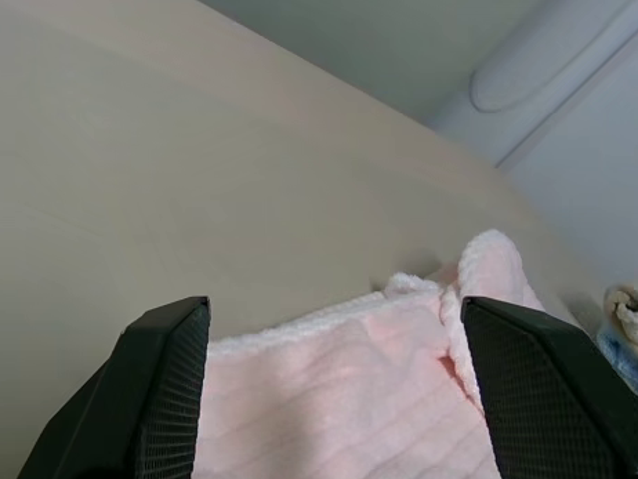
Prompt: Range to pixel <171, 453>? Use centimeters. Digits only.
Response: 7.1

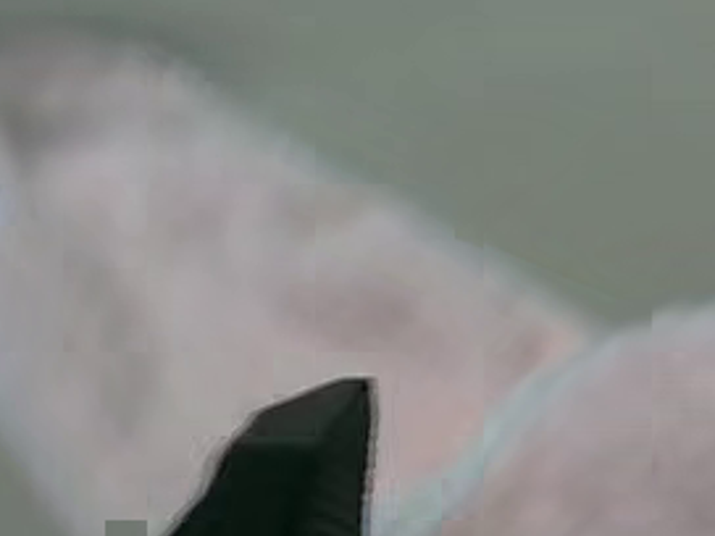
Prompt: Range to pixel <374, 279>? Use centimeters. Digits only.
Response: 25.9

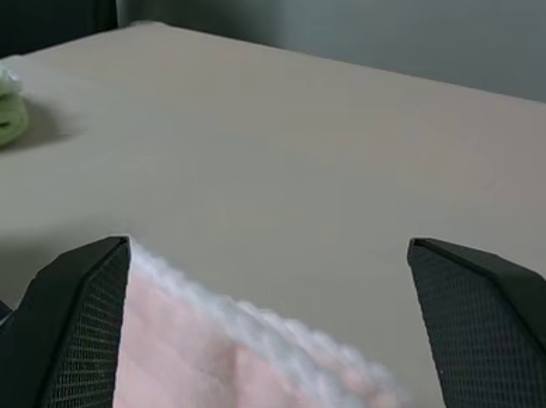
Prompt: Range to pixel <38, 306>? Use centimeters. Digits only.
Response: 6.9

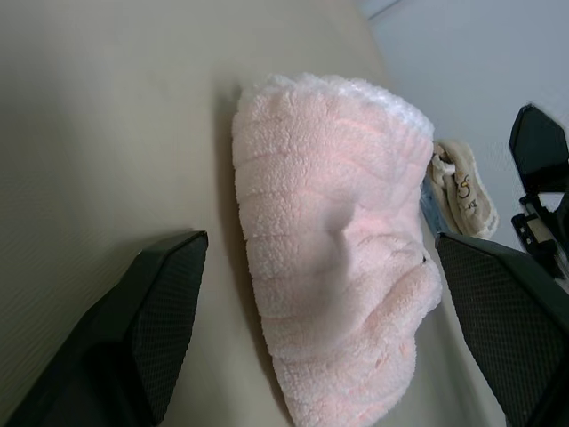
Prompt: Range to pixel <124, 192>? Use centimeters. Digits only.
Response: 8.9

